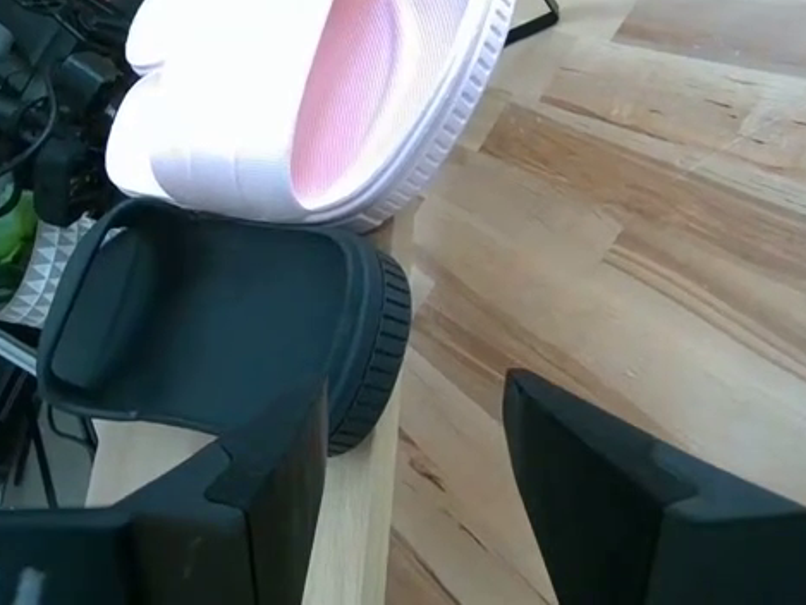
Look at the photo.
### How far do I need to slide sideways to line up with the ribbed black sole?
Should be 0.5 cm left.

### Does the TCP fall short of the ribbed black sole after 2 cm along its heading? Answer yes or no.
Yes.

